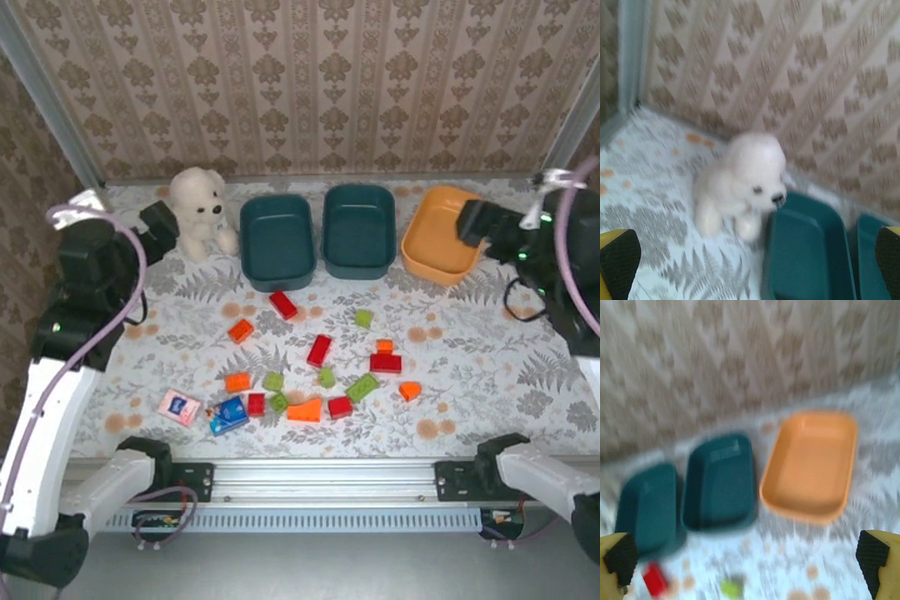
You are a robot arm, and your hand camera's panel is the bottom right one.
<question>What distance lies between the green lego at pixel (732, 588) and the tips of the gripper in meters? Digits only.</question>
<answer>0.397</answer>
